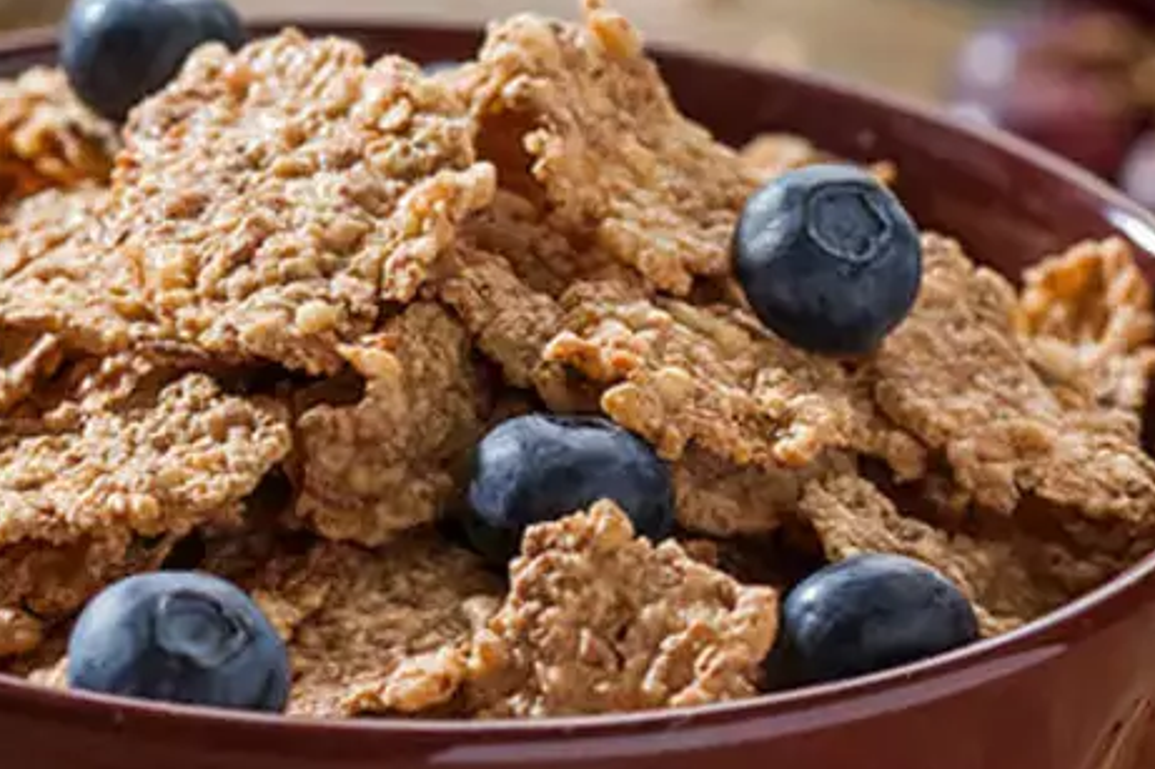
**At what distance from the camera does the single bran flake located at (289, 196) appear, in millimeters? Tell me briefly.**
Looks like 346 millimetres.

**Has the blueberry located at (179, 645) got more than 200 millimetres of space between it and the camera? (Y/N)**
Y

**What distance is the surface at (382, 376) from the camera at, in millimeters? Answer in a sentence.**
It's roughly 332 millimetres from the lens.

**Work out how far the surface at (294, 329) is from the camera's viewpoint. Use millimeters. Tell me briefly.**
Approximately 336 millimetres.

